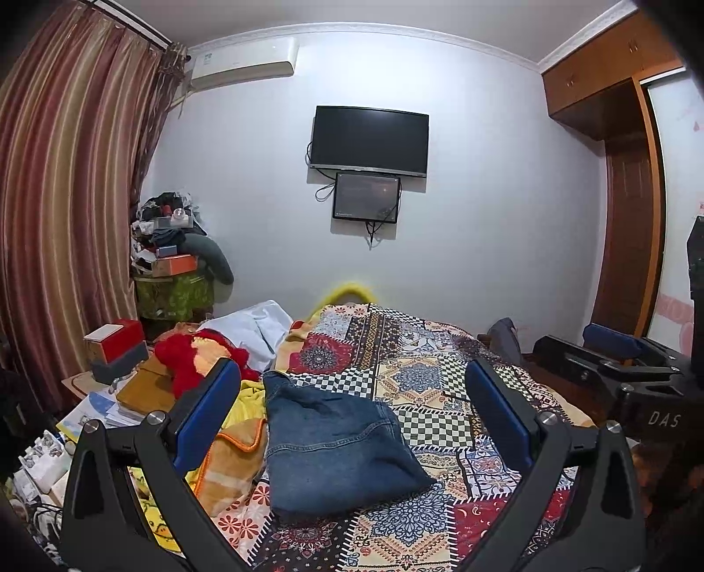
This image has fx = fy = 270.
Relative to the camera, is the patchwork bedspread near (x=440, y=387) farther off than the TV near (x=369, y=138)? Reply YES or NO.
NO
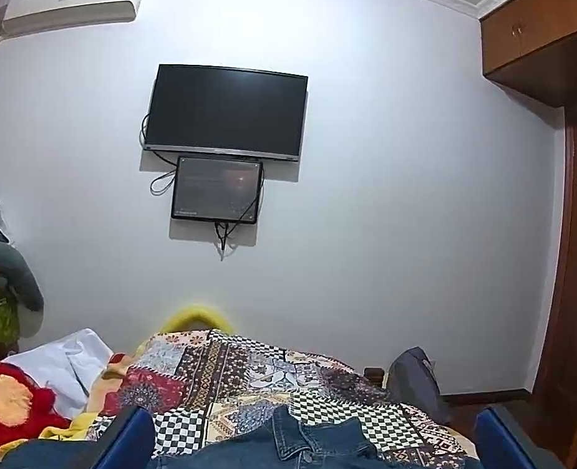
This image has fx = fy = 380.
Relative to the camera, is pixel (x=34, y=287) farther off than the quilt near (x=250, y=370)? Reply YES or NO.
YES
